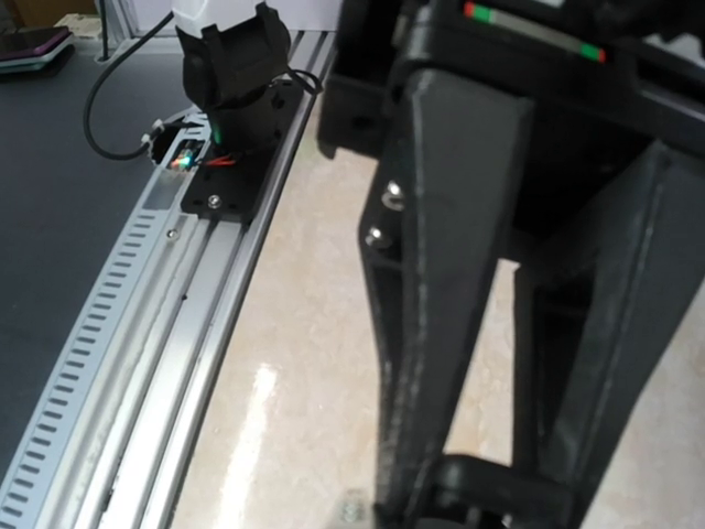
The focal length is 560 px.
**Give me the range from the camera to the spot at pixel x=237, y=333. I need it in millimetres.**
around 419 millimetres

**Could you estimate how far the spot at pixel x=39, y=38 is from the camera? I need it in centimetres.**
around 65.3 centimetres

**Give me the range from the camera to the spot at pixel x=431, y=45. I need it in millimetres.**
around 93 millimetres

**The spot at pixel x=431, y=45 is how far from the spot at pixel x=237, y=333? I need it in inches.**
around 13.8 inches

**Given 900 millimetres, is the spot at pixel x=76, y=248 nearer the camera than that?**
yes

